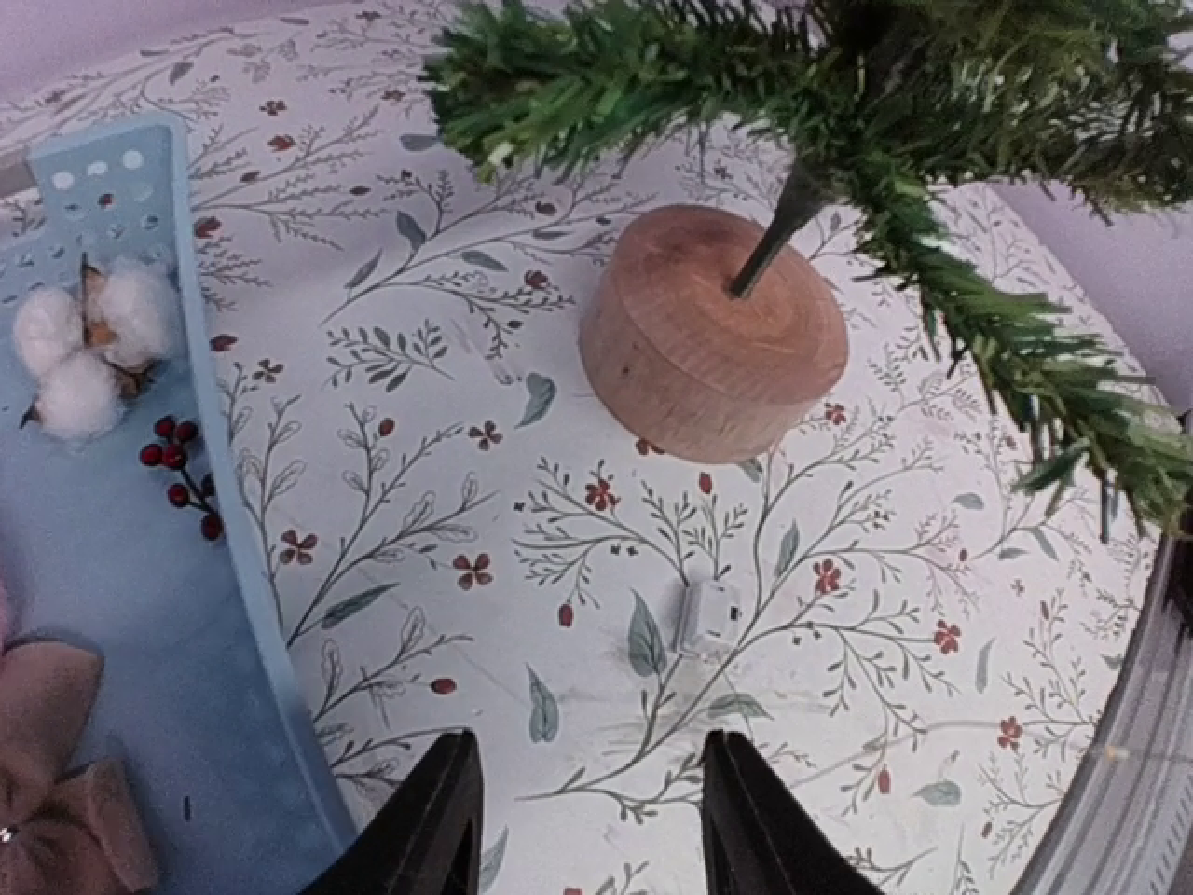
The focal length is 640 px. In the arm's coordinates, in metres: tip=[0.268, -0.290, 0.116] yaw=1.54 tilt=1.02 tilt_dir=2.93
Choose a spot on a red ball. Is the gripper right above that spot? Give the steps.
Red ball: at (176, 457)
Where the gripper would land: (496, 770)
Offset right in the picture ≈ -0.124 m
Offset up in the picture ≈ 0.090 m
Picture right, in the arm's axes = (cos(yaw), sin(yaw)) = (cos(1.54), sin(1.54)) = (0.031, 1.000)
Picture up, in the arm's axes = (-sin(yaw), cos(yaw)) = (-1.000, 0.031)
Move = offset right × picture right + offset up × picture up = -0.124 × (0.031, 1.000) + 0.090 × (-1.000, 0.031) = (-0.094, -0.121) m
New position = tip + move = (0.268, -0.290) + (-0.094, -0.121) = (0.174, -0.411) m
Distance to move = √((-0.094)² + (-0.121)²) = 0.153 m
Lined up (within 0.02 m)? 0.153 ≥ 0.02, so no
